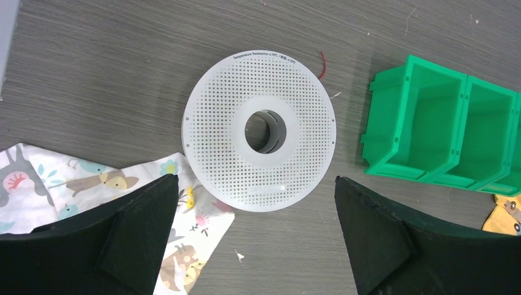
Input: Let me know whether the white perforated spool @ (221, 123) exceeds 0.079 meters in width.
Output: Yes.
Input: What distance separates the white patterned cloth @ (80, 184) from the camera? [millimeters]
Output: 320 millimeters.
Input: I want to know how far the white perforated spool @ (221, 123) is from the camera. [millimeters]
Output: 309 millimeters.
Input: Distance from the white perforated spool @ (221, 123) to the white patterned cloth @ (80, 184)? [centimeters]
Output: 18.9 centimeters.
